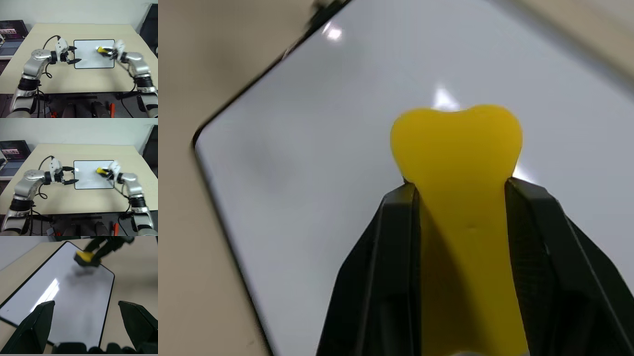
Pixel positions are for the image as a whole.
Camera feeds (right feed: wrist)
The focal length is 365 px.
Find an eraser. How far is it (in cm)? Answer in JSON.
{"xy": [457, 218], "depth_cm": 9.7}
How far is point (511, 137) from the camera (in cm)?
10.1
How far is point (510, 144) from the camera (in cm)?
10.1
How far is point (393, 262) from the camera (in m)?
0.067
